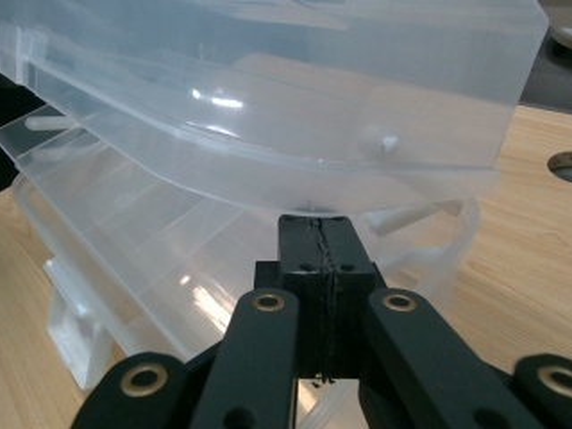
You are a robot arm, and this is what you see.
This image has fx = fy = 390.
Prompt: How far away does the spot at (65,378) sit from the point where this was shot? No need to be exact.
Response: The camera sees the spot at (65,378) at a depth of 29 centimetres.

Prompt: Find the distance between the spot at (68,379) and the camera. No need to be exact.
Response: The distance between the camera and the spot at (68,379) comes out to 29 centimetres.

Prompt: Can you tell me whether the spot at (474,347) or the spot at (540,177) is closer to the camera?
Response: Of the spot at (474,347) and the spot at (540,177), the lower depth value goes to the spot at (474,347).

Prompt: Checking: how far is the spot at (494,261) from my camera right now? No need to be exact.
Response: Seen from the camera, the spot at (494,261) lies at a depth of 30 centimetres.

